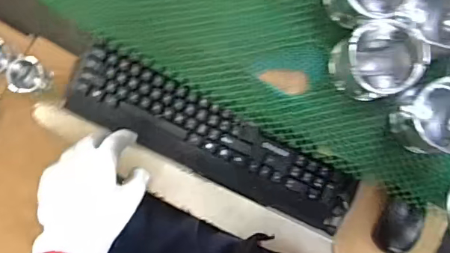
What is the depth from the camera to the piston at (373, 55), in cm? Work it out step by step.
Opposite edges: (328, 61), (431, 61)
True size across the line of sight ≈ 12.9 cm
Apparent size = 431 - 328 = 103 px
Focal length ≈ 460 px
Distance from the camera = focal length × true size / apparent size = 460 × 12.9 / 103 = 57.6 cm
